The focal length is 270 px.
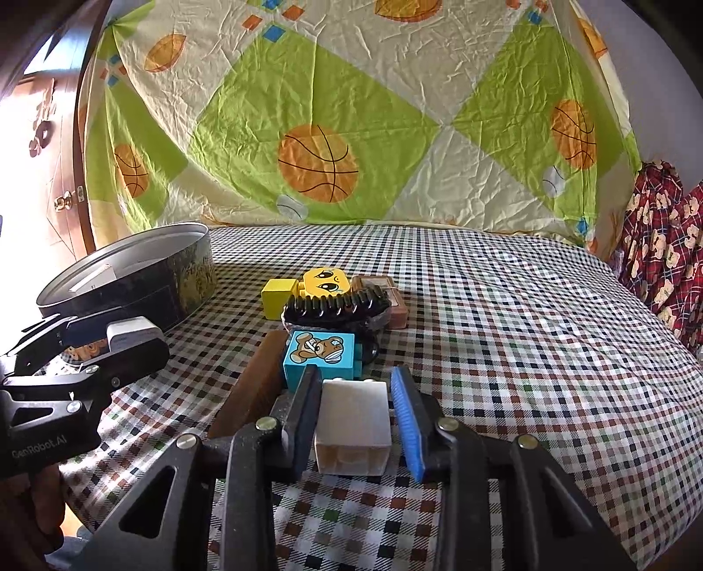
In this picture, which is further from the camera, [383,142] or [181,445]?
[383,142]

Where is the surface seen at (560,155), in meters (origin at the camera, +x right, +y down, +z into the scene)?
(0.424, -0.303, 0.371)

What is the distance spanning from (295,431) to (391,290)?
0.186 m

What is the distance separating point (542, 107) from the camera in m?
0.332

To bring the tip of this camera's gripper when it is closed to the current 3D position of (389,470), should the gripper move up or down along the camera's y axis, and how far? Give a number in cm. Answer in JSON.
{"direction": "down", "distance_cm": 4.6}

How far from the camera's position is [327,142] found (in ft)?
1.423

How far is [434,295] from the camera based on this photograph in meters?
0.273

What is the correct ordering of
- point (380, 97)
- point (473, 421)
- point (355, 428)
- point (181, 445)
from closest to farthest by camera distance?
point (181, 445), point (355, 428), point (473, 421), point (380, 97)

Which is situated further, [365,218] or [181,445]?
[365,218]

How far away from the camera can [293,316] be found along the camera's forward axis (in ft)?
0.558

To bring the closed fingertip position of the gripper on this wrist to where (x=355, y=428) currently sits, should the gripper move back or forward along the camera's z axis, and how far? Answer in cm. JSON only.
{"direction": "back", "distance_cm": 2.6}

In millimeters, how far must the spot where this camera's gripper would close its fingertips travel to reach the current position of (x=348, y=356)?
19

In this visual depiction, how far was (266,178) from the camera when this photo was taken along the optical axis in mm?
479

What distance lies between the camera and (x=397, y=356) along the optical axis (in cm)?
19.1

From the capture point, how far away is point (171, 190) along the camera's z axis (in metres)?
0.500

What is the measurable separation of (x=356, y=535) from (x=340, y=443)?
0.152ft

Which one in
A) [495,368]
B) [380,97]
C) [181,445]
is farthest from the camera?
[380,97]

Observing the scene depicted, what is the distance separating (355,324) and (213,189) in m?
0.534

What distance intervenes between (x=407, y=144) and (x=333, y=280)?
1.143ft

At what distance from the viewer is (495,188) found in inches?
17.32

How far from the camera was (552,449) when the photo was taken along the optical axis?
10.6cm

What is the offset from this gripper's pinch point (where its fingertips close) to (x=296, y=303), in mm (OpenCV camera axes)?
(-40, -36, 47)

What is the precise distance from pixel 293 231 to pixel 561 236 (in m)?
0.567

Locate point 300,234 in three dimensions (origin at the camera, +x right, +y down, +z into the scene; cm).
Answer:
(-10.0, -12.5, 47.9)

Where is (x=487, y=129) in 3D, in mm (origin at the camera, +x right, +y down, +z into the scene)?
(249, -325, 384)

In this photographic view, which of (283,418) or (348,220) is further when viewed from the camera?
(348,220)
